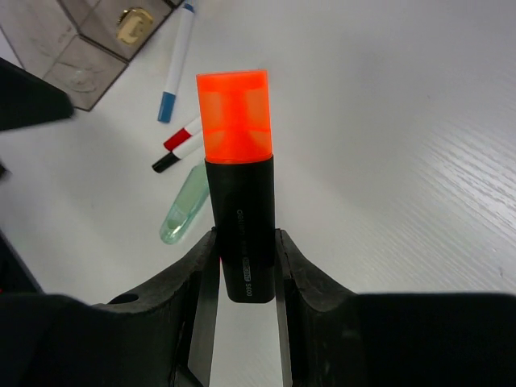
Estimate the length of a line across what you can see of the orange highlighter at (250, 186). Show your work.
Physical span ~ 2.6 cm
Endpoints: (210, 190), (273, 185)
Span in pixels = sqrt((273 - 210)**2 + (190 - 185)**2) = 63 px
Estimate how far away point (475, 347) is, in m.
0.031
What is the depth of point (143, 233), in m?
0.339
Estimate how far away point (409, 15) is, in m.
0.251
